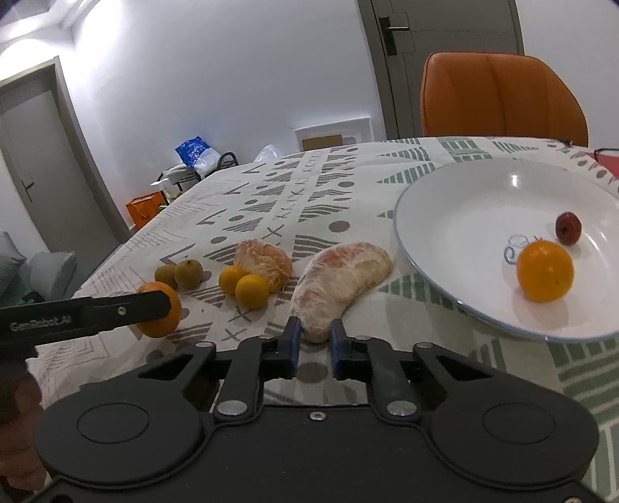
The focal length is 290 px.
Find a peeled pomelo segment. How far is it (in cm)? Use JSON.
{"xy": [341, 282], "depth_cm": 17.3}
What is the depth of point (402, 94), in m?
1.364
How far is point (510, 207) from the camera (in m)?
0.212
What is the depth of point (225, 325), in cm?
20.1
